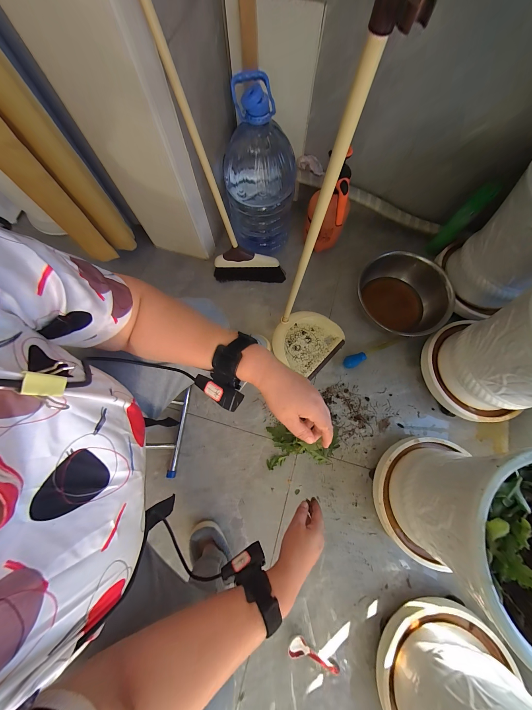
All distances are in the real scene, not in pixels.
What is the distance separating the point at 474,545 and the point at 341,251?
95.1cm

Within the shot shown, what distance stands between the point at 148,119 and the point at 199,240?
406 mm

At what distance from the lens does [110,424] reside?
0.774ft

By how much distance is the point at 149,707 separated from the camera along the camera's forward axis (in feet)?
0.774

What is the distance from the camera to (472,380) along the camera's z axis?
2.257 ft

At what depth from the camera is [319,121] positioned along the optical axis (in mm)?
706

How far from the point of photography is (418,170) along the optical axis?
2.692 ft

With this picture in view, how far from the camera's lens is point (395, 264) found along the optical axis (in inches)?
33.12

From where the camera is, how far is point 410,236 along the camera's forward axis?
96.3cm

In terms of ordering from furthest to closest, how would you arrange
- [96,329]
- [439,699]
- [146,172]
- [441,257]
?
[441,257], [146,172], [439,699], [96,329]

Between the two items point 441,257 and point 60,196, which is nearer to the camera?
point 60,196

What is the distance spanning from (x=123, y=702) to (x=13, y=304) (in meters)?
0.390

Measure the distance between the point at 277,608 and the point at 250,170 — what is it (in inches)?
44.38

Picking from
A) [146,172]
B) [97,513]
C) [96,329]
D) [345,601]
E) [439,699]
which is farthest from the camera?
[146,172]

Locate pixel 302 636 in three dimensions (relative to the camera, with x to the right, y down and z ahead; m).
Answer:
(0.101, 0.781, 0.660)

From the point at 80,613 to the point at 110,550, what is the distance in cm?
3.7

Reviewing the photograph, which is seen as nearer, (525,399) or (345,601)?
(525,399)

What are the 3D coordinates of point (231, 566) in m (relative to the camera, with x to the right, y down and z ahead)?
(-0.054, 0.329, 0.370)

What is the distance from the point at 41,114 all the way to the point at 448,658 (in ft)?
5.422

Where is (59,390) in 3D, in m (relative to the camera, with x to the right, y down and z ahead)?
(-0.159, 0.027, 0.183)

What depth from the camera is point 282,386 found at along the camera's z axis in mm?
303

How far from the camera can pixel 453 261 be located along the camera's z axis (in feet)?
2.846
